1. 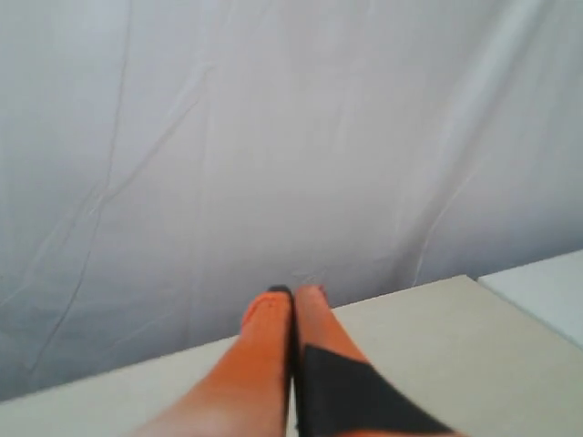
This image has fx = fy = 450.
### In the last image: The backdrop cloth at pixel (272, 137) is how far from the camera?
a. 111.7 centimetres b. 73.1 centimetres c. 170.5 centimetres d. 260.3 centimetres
b

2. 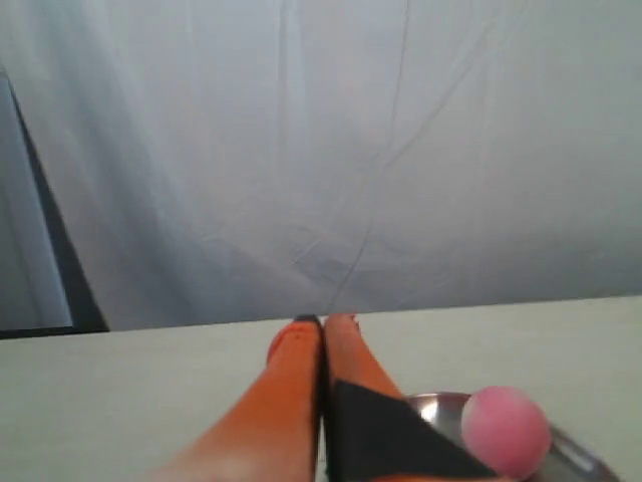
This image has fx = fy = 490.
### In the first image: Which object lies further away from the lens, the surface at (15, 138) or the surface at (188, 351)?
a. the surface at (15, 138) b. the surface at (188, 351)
b

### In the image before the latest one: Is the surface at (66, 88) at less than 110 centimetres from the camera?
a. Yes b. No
a

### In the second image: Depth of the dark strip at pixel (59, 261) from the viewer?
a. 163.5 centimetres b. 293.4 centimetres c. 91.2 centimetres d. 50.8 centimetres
c

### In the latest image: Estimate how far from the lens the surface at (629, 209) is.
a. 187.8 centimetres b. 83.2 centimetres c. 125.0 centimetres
b

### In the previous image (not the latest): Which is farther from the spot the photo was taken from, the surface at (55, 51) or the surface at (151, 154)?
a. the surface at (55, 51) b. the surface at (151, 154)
b

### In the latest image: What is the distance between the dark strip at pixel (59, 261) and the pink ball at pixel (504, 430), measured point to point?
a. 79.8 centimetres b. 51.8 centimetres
a

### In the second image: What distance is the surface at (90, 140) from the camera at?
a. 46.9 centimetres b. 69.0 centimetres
b

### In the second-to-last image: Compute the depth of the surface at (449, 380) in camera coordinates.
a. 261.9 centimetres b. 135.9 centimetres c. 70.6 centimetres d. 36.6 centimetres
c

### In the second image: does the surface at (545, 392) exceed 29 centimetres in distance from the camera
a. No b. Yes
b

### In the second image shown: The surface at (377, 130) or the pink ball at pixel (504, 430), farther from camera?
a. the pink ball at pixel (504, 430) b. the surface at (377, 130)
b

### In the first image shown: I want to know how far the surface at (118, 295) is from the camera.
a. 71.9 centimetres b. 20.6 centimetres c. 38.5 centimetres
a

